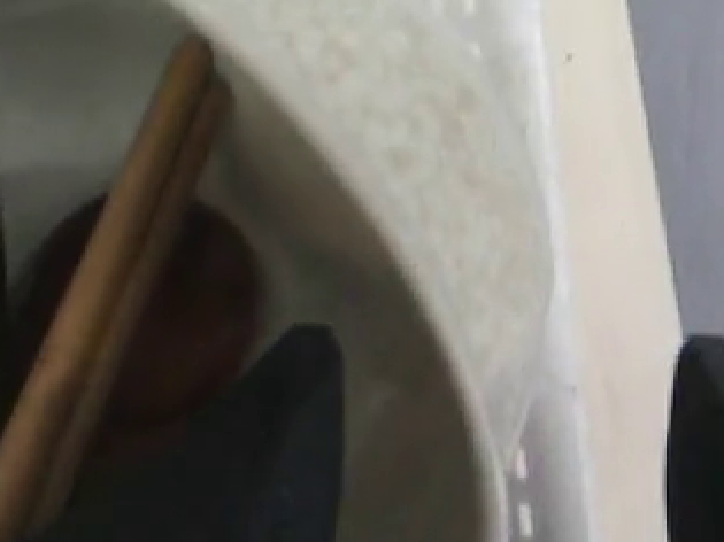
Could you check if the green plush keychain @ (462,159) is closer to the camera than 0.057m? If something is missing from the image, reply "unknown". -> unknown
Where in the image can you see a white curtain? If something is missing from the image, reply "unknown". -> unknown
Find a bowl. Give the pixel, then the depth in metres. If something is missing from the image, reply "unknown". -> (368,83), 0.13m
